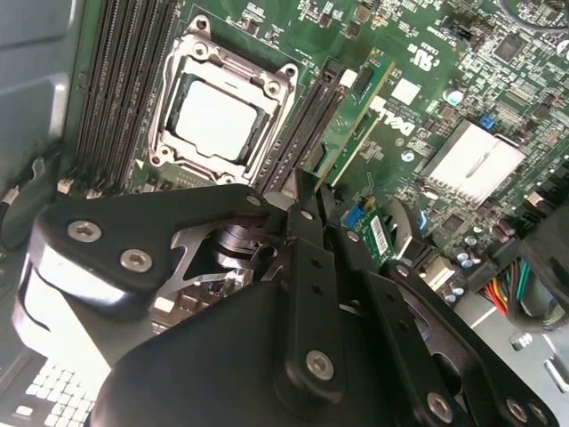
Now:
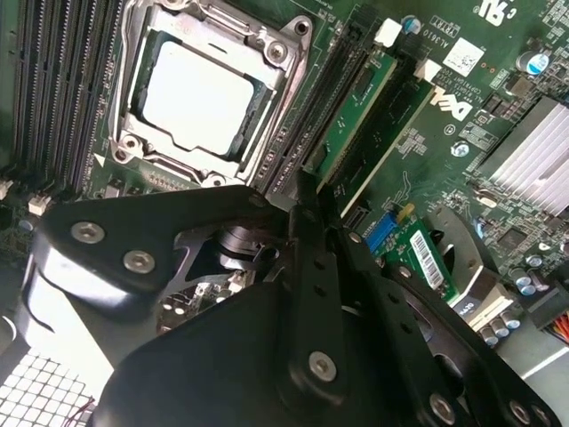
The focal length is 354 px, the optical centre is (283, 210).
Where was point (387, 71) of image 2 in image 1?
[349, 103]
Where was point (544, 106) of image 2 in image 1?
[464, 125]
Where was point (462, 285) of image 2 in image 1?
[398, 250]
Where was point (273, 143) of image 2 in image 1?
[270, 151]
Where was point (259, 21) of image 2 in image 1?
[260, 67]
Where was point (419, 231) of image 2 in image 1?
[376, 216]
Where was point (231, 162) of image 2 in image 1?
[239, 165]
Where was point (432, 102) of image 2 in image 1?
[385, 122]
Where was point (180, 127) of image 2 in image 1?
[202, 139]
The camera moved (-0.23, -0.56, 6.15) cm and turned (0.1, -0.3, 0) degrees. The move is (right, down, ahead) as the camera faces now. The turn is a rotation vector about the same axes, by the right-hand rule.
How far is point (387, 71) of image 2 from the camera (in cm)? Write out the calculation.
In image 1: (349, 103)
Lens distortion: small
With the camera's turn undone = (349, 103) rotated by (-0.1, 0.3, 0) degrees = (351, 104)
Parallax in x = 351 − 387 = -36 px
Pixels from centre = 351 − 283 = 68 px
Depth = (focal length × move right − pixels from centre × move ahead) / parallax = (354 × (-0.23) − 68 × 6.15) / (-36) = (-81.42 − 418.2) / (-36) = -499.62 / (-36) = 13.9 cm
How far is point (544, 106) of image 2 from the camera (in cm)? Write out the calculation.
In image 1: (464, 125)
Lens distortion: small
With the camera's turn undone = (464, 125) rotated by (-0.1, 0.3, 0) degrees = (466, 125)
Parallax in x = 466 − 544 = -78 px
Pixels from centre = 466 − 283 = 183 px
Depth = (focal length × move right − pixels from centre × move ahead) / parallax = (354 × (-0.23) − 183 × 6.15) / (-78) = (-81.42 − 1125.45) / (-78) = -1206.87 / (-78) = 15.5 cm
